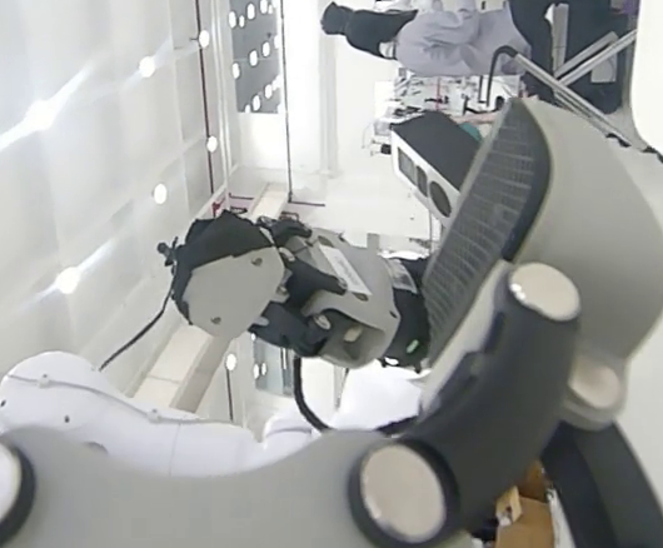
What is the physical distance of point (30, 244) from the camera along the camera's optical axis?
564.4 centimetres

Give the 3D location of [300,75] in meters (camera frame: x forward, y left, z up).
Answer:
(7.332, 0.385, 2.663)

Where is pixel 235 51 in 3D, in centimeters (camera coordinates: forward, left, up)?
(744.2, 131.5, 311.1)

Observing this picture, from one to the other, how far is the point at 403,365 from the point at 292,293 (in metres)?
0.104

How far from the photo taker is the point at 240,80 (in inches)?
300.08

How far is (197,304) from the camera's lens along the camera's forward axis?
0.928 ft

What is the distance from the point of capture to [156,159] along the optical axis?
7.167 metres

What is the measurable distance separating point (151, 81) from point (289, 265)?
7.238 meters

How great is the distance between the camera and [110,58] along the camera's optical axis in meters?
6.018

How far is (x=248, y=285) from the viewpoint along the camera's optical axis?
28.4 cm

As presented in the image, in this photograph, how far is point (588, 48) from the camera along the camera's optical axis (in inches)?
95.97

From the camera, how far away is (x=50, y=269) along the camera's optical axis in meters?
5.949

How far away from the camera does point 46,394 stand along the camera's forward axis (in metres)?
0.578

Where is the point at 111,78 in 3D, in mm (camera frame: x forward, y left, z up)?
(6115, 2630, 2296)

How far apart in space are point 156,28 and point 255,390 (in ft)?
15.954

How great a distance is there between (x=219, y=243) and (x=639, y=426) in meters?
3.083
